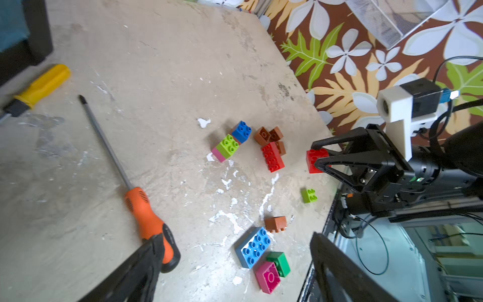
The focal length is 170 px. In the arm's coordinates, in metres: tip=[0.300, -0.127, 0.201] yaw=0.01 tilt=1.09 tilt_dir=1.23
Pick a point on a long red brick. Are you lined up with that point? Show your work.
Long red brick: at (273, 157)
Spot straight below the gripper: (163, 248)
Offset right in the picture ≈ 0.207 m
Offset up in the picture ≈ 0.181 m
Picture right, in the arm's axes = (cos(yaw), sin(yaw)) = (cos(0.01), sin(0.01)) = (1.000, 0.010)
Picture up, in the arm's axes = (-sin(yaw), cos(yaw)) = (-0.010, 1.000)
Move = offset right * picture right + offset up * picture up = 0.207 * (1.000, 0.010) + 0.181 * (-0.010, 1.000) = (0.205, 0.183) m
Target = tip + move = (0.300, -0.127) + (0.205, 0.183) = (0.505, 0.056) m
Length of the move = sqrt(0.205^2 + 0.183^2) = 0.275 m
Lined up (within 0.02 m)? 0.275 >= 0.02, so no
